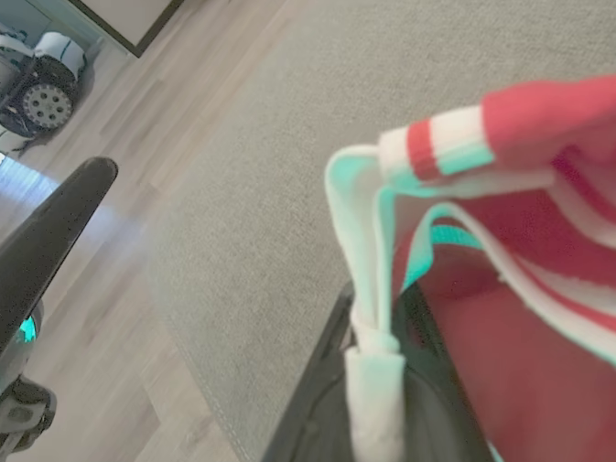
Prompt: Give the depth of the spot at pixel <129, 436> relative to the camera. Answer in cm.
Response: Approximately 92.6cm

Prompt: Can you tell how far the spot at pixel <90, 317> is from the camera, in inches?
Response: Approximately 51.0in

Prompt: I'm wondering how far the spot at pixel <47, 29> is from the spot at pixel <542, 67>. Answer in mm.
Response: Approximately 3661mm

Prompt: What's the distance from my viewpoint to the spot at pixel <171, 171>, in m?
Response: Approximately 1.440m

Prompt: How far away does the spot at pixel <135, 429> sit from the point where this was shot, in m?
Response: Approximately 0.925m

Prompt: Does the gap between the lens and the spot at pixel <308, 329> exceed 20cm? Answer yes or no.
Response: Yes

